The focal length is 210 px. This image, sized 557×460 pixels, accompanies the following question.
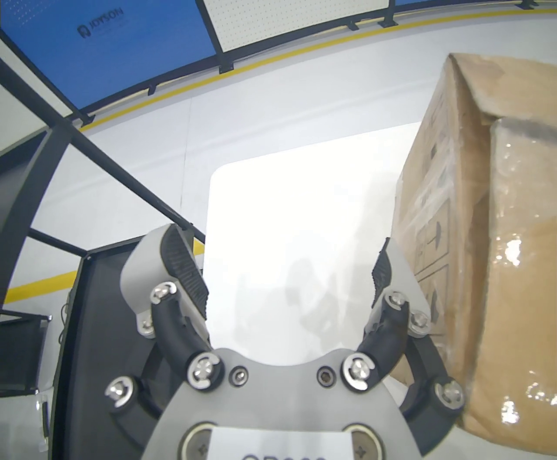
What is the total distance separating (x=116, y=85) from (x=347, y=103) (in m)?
2.047

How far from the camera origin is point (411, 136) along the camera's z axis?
322 mm

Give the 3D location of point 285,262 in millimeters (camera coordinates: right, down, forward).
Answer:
(2, 43, 273)

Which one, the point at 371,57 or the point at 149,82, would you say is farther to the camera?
the point at 149,82

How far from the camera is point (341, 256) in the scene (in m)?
0.263

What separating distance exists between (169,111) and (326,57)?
4.434 ft

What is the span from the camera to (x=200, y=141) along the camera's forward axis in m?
1.418

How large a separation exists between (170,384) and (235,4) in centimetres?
228.7

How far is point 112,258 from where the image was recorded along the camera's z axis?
0.611 metres

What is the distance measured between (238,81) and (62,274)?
1821 mm

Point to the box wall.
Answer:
(479, 245)

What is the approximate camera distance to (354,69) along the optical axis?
1.471 m

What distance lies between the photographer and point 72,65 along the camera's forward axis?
1.533m

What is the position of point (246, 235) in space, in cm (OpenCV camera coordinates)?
(-5.3, 0.8, 30.1)

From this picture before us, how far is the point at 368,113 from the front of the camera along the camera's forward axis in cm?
123.9

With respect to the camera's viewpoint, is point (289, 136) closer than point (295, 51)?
Yes

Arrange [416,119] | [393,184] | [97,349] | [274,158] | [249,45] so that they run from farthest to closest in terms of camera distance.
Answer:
1. [249,45]
2. [416,119]
3. [97,349]
4. [274,158]
5. [393,184]

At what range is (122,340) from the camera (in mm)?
492
